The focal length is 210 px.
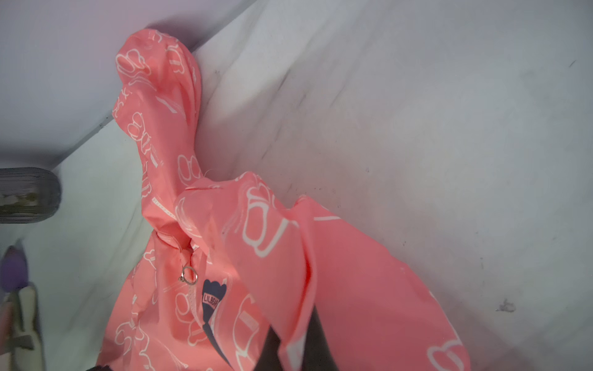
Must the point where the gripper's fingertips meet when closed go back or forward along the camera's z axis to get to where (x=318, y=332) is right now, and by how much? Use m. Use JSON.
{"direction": "back", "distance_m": 0.027}

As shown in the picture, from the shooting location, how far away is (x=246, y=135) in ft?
0.925

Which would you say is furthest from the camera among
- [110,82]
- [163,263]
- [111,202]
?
[111,202]

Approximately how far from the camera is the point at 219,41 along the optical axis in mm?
301

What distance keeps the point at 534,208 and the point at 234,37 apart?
37.6 centimetres

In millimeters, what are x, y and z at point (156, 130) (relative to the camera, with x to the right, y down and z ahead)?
(-162, -58, 247)

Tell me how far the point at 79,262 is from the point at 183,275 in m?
0.342

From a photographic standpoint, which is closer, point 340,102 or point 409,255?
point 409,255

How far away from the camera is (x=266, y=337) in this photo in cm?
6.8

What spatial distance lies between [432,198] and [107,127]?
536 mm

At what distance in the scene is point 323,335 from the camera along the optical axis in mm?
68

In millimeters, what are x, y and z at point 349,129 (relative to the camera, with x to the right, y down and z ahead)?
(63, -56, 233)

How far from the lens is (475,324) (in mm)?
189

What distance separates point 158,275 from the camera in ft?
0.815

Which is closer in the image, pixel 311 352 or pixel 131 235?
pixel 311 352

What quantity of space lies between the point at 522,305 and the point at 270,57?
350 millimetres

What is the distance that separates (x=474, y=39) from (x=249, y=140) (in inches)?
10.02

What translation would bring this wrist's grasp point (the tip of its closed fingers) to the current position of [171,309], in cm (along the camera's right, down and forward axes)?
(-14.1, 8.5, 14.4)

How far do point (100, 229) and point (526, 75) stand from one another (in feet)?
2.070

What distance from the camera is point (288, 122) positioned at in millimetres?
260

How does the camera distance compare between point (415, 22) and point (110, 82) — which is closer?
point (415, 22)

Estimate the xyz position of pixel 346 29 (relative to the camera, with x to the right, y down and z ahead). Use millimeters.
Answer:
(60, -163, 237)

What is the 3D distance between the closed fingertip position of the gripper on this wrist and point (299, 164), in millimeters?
174

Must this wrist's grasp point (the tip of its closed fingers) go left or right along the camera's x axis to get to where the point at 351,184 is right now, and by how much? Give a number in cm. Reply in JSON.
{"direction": "right", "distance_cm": 6.4}

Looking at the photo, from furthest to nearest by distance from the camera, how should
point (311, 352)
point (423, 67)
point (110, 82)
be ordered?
point (110, 82) → point (423, 67) → point (311, 352)

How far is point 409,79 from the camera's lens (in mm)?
213

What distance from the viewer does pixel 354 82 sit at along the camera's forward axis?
232 millimetres
